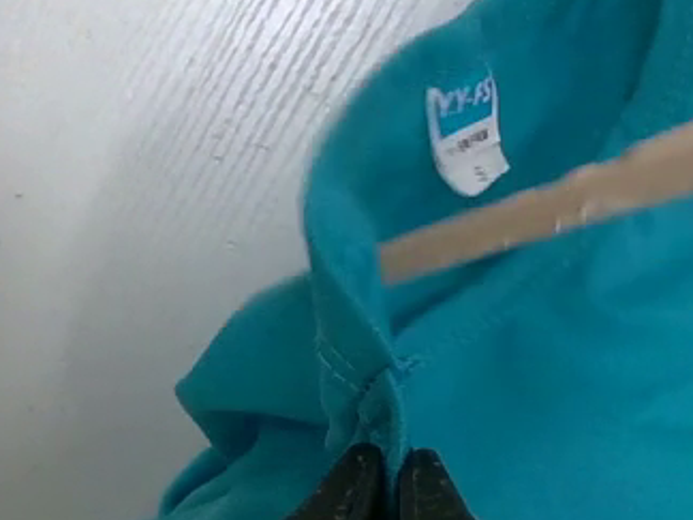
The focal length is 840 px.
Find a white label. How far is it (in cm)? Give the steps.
Pixel: (465, 110)
Edge pixels: (458, 84), (476, 196)
Size in the image = √((476 − 458)² + (196 − 84)²) = 113 px
Physical size ≈ 2.7 cm
Distance from the camera = focal length × physical size / size in the image = 840 × 2.7 / 113 = 20.1 cm
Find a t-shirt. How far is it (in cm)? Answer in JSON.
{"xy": [640, 392], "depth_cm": 23.5}
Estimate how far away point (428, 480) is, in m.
0.123
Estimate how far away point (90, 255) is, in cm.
25.2
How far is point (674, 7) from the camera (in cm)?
21.0
